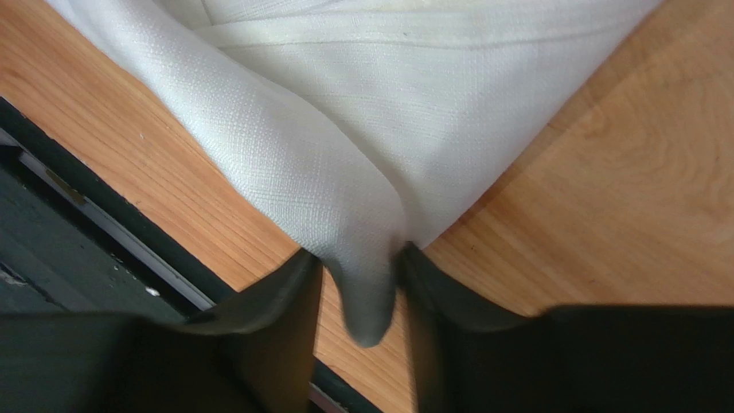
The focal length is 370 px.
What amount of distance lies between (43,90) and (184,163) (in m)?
0.082

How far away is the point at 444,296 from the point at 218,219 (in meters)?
0.130

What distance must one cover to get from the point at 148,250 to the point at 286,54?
152 mm

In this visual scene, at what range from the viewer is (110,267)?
0.211m

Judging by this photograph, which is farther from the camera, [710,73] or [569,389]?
[710,73]

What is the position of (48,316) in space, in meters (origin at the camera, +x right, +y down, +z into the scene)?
(-0.029, 0.010, 0.034)

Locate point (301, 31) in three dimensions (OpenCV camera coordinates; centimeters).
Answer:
(-2.2, -6.3, 13.4)

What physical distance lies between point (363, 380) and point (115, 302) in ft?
0.509

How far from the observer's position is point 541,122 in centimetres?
12.3

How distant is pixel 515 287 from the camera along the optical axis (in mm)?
153

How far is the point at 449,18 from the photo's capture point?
119 mm

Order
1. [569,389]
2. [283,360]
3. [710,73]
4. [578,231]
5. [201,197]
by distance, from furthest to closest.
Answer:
[201,197], [578,231], [710,73], [283,360], [569,389]

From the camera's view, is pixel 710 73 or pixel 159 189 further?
pixel 159 189

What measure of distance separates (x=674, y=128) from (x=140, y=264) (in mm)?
257

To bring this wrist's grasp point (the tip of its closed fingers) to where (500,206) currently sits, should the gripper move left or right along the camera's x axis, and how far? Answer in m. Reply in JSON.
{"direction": "right", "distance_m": 0.054}

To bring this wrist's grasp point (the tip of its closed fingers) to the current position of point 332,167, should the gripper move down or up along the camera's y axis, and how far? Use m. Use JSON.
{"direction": "up", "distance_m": 0.029}

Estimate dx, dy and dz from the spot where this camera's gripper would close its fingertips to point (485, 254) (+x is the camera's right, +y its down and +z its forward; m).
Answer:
(0.051, 0.003, 0.002)

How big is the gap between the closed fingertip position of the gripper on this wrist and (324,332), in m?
0.065

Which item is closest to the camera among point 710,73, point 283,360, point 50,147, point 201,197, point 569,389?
point 569,389

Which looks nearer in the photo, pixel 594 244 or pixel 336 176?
pixel 336 176

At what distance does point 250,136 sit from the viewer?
0.381 ft

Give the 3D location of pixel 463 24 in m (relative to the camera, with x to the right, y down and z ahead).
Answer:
(0.032, -0.058, 0.118)

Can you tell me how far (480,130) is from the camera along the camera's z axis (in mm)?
122

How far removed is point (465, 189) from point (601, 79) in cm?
5.6

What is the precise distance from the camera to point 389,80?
0.129m

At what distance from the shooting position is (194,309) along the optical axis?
21.4 centimetres

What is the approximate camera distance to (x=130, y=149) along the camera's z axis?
0.180 meters
